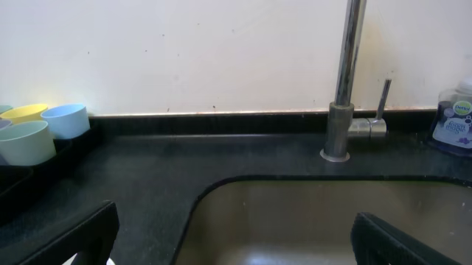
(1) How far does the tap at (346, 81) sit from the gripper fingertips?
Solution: 35.9 centimetres
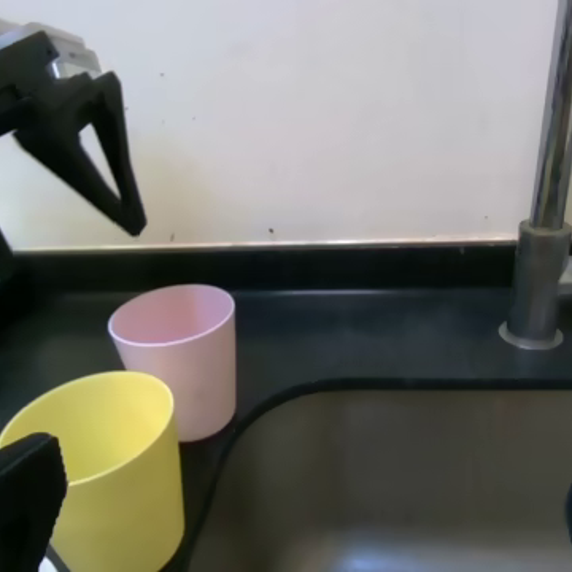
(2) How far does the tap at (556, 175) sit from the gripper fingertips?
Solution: 35.9 centimetres
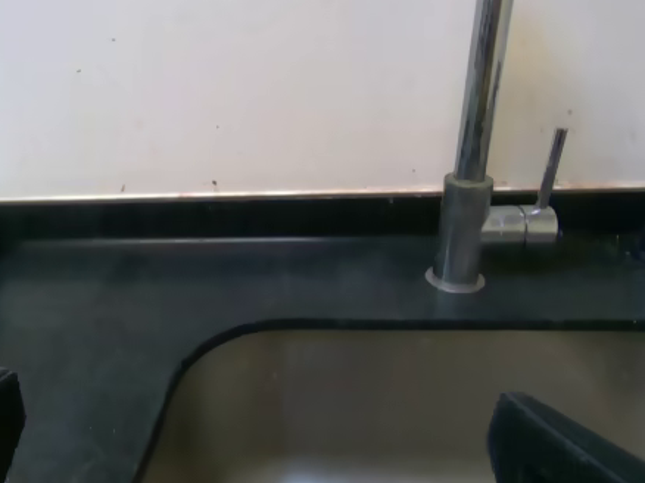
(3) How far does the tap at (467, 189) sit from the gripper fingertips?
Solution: 35.4 centimetres
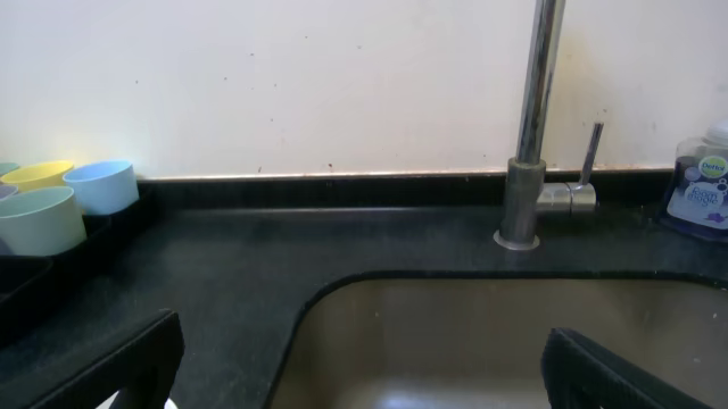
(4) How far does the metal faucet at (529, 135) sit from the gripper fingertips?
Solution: 36.0 centimetres
